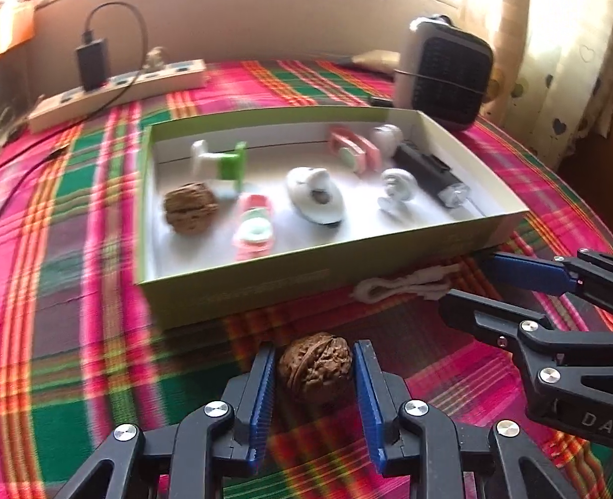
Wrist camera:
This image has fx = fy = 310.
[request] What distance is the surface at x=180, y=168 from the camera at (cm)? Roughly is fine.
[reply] Around 21 cm.
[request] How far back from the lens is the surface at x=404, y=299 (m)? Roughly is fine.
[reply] Around 0.16 m.
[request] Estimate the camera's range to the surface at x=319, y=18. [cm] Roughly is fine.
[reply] Around 46 cm.
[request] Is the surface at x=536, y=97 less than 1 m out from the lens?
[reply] Yes.
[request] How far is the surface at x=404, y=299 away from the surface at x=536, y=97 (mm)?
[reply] Around 854 mm.
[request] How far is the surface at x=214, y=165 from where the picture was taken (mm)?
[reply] Around 176 mm.
